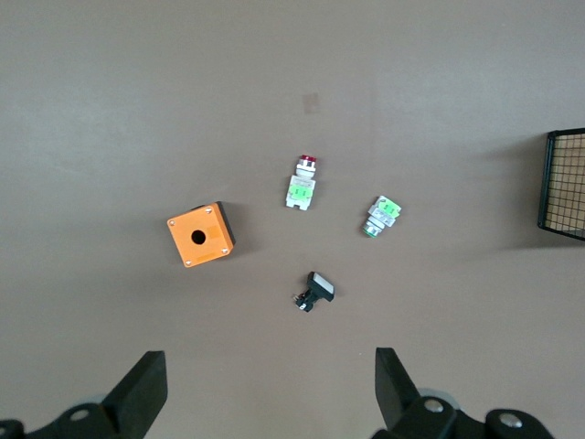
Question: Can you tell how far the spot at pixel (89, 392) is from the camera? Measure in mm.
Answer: 638 millimeters

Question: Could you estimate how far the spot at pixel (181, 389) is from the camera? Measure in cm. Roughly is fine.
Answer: 64 centimeters

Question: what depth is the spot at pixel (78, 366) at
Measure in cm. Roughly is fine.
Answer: 63 centimeters

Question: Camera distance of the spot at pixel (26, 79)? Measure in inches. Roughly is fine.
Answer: 21 inches

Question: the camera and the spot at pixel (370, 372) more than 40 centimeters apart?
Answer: yes

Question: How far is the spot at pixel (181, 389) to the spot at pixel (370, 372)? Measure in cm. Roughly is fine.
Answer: 34 centimeters

